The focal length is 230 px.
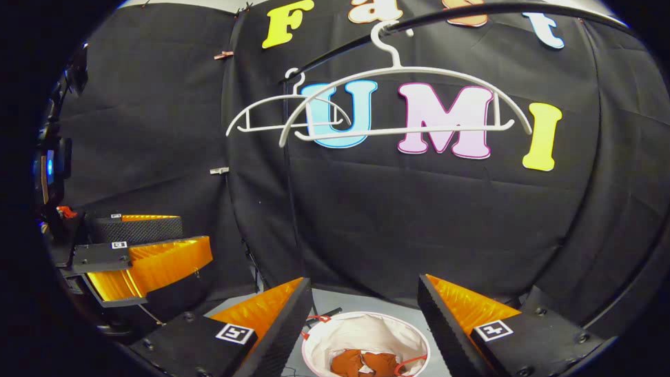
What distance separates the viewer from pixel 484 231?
74.1cm

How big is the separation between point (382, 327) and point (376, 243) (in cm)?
45.0

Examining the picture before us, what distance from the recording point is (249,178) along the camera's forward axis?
105.8 cm

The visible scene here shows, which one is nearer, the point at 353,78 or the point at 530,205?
the point at 353,78

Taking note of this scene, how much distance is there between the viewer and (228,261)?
1.119 m

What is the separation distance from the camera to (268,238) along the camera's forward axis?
1162 millimetres

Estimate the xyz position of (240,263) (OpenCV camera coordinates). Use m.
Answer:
(-0.578, 0.509, 1.168)

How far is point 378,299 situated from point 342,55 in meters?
1.404

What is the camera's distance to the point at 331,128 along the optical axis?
867 millimetres

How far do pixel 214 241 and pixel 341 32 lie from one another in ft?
4.292

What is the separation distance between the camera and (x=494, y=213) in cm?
70.2

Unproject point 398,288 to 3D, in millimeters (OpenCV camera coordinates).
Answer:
(316, 599, 1004)

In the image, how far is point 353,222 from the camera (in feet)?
3.203

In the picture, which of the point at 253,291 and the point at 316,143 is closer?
the point at 316,143

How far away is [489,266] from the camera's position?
0.777 meters

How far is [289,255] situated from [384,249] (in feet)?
1.869

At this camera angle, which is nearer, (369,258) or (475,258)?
(475,258)
